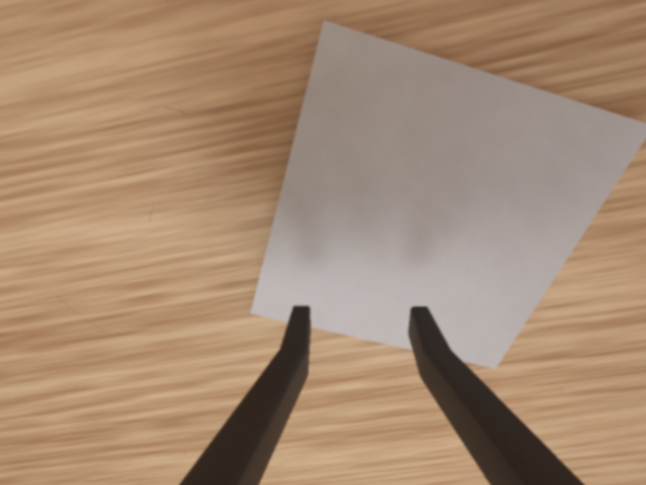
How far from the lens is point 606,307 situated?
0.528 feet

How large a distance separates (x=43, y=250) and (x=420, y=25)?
0.148 metres

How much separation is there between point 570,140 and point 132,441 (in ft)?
0.733

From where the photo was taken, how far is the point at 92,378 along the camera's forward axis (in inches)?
7.12

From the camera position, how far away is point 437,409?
0.188 meters

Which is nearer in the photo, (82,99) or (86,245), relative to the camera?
(82,99)

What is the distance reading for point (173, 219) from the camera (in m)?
0.144

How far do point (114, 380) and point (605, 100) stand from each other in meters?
0.212

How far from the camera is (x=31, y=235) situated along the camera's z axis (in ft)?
0.485

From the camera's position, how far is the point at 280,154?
133 millimetres

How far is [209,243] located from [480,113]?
9.9cm

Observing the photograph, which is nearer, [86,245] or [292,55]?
[292,55]

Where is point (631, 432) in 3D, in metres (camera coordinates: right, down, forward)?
(0.145, 0.089, 0.195)

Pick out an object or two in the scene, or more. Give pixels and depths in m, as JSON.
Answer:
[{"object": "tile", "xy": [432, 196], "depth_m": 0.136}]

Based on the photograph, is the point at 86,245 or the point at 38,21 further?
the point at 86,245

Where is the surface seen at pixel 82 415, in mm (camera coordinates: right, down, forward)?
(-112, 80, 192)

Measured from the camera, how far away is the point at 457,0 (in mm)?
113

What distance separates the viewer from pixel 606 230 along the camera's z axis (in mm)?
145
